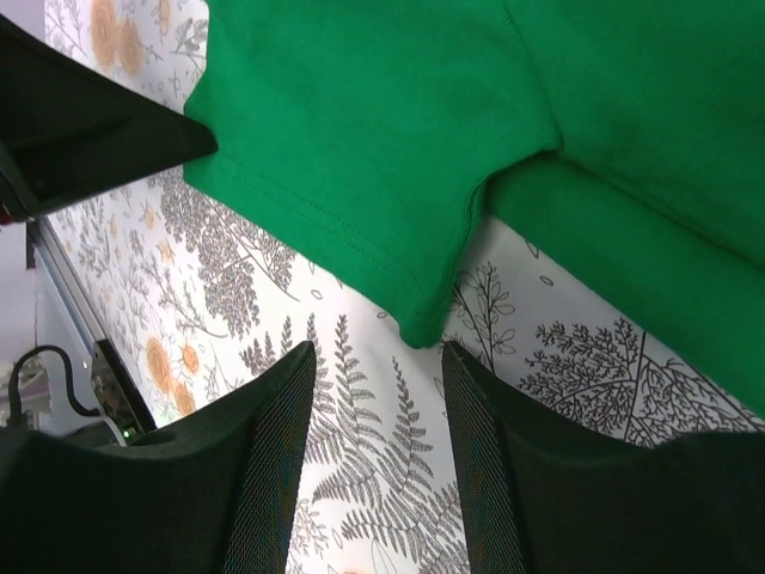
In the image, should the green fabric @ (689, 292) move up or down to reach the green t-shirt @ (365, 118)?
Up.
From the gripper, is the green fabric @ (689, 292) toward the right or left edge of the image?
Right.
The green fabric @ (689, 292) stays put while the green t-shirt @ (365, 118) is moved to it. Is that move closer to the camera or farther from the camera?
Closer.
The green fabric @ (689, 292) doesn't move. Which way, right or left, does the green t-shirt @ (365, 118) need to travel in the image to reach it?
Right.
